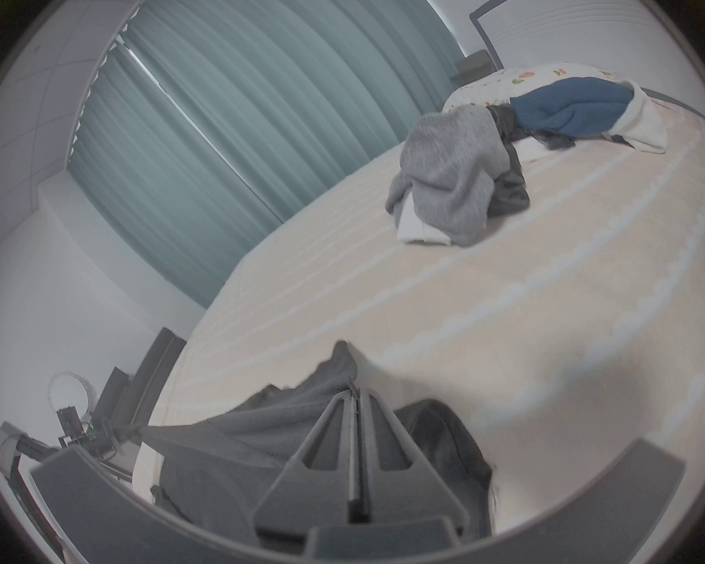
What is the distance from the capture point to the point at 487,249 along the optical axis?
0.190m

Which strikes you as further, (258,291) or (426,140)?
(258,291)

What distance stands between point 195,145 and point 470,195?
1794mm

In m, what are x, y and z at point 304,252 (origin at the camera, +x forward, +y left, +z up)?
(0.547, 0.131, 0.081)

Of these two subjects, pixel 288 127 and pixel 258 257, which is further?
pixel 288 127

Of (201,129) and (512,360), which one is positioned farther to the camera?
(201,129)

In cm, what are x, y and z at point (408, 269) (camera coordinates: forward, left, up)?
(24.5, -6.9, 1.5)

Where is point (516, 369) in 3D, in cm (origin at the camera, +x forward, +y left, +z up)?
(11.0, -11.3, -6.0)

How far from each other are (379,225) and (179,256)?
2.264 m

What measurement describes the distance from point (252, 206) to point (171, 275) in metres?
1.444

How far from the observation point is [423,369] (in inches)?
6.04

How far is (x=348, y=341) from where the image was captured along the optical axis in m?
0.224

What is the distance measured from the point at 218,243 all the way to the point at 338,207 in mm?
1515

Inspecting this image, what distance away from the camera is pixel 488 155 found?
0.564ft

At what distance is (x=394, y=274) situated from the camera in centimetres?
25.5

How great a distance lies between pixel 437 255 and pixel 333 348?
0.165 metres

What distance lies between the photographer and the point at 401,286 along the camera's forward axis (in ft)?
0.767

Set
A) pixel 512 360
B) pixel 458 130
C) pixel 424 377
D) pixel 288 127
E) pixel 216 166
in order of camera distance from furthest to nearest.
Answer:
pixel 216 166 > pixel 288 127 > pixel 458 130 > pixel 424 377 > pixel 512 360

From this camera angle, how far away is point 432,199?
0.202 meters

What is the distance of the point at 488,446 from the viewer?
0.089 metres

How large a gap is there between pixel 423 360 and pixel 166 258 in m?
2.595

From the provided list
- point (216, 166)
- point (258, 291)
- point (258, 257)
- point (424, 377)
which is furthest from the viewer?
point (216, 166)

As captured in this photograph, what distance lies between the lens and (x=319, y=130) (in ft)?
3.612
